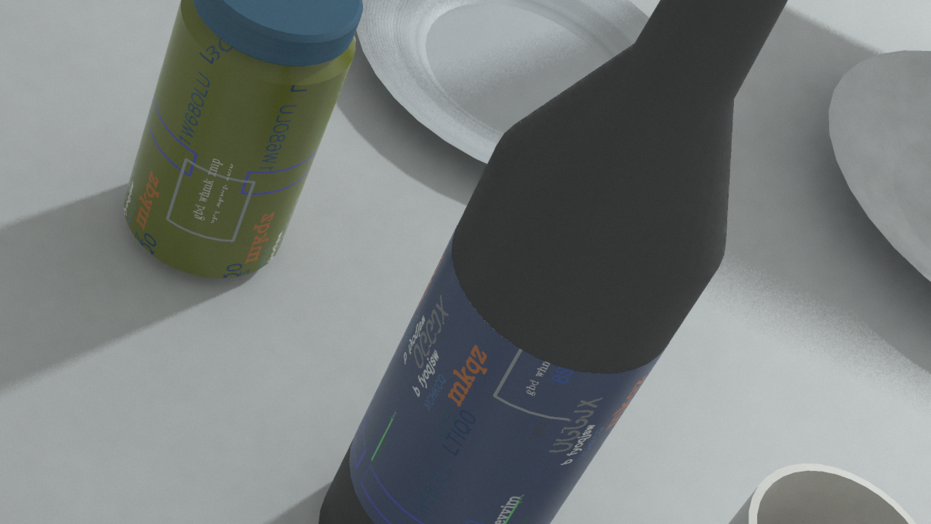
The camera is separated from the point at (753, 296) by 0.789 m.
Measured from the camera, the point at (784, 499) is 0.579 m away.
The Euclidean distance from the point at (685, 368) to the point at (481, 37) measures 0.214 m.
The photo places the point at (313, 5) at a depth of 0.604 m.
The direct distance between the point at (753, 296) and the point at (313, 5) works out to 0.288 m.
